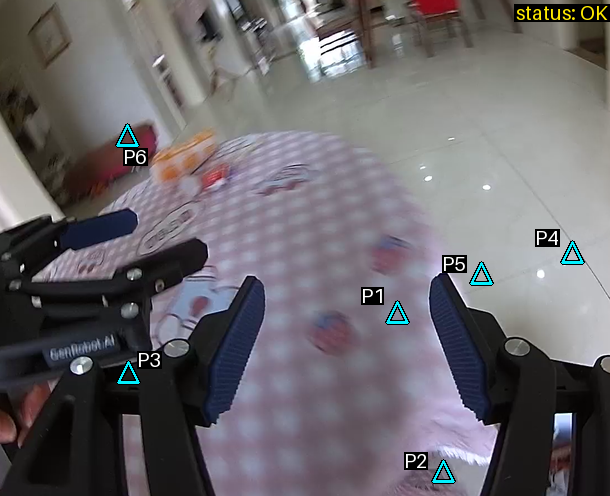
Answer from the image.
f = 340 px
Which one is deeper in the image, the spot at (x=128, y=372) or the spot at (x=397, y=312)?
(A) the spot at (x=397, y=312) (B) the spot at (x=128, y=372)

A

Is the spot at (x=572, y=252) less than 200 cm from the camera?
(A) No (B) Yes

B

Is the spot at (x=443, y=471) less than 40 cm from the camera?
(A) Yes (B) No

B

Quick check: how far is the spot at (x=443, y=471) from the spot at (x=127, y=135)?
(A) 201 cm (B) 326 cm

B

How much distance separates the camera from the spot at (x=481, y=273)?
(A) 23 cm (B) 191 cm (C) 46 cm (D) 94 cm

D

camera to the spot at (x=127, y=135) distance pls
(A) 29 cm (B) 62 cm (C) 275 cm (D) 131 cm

C

